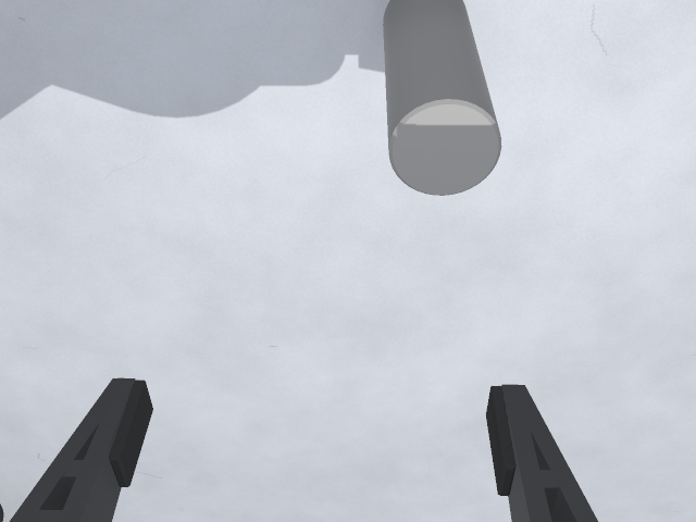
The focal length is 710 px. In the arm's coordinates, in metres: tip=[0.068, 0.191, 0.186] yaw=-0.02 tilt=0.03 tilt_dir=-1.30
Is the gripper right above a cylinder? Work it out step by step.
Cylinder: pixel (437, 98)
Where the gripper would land: (337, 88)
Offset right in the picture ≈ 0.026 m
Offset up in the picture ≈ 0.037 m
Picture right, in the arm's axes = (cos(yaw), sin(yaw)) = (cos(-0.02), sin(-0.02)) = (1.000, -0.020)
Picture up, in the arm's axes = (-sin(yaw), cos(yaw)) = (0.020, 1.000)
Move = offset right · picture right + offset up · picture up = 0.026 · (1.000, -0.020) + 0.037 · (0.020, 1.000) = (0.027, 0.036) m
Goal = tip + move = (0.068, 0.191) + (0.027, 0.036) = (0.095, 0.227) m
Length of the move = √(0.027² + 0.036²) = 0.045 m
Lined up (within 0.02 m)? 0.045 ≥ 0.02, so no
